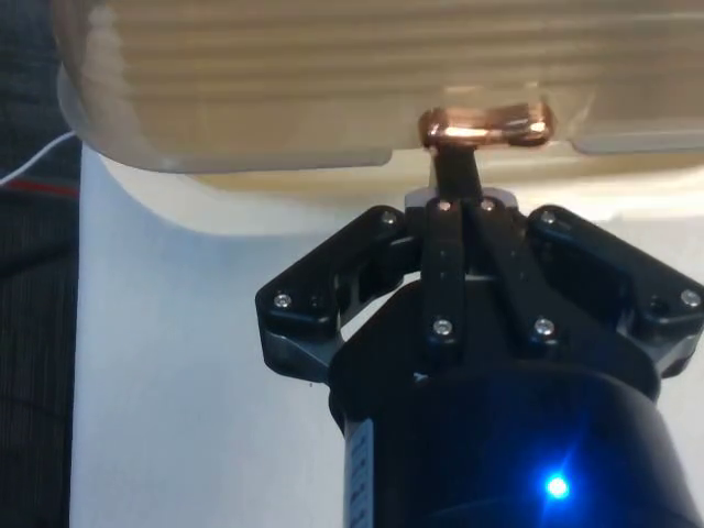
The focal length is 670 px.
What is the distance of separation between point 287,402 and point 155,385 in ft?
0.330

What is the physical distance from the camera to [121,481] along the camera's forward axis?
20.62 inches

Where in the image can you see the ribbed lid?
[275,77]

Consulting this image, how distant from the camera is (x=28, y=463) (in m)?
1.431

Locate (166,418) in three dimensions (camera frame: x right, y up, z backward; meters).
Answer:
(-0.143, -0.109, -0.511)

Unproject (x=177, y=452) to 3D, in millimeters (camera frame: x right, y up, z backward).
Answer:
(-135, -136, -516)

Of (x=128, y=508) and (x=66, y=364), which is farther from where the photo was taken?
(x=66, y=364)

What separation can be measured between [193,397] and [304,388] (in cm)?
8.5

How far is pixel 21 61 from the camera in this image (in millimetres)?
1299

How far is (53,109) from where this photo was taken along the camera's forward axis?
1313mm

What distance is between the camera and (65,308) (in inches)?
53.70

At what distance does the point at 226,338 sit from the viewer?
0.497 m

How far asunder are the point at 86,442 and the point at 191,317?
133mm

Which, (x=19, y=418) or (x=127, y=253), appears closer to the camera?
(x=127, y=253)

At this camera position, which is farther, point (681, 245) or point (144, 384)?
point (144, 384)

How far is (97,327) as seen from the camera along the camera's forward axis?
50.5cm

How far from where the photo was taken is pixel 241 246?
0.483 metres

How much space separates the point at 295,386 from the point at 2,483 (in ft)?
4.046
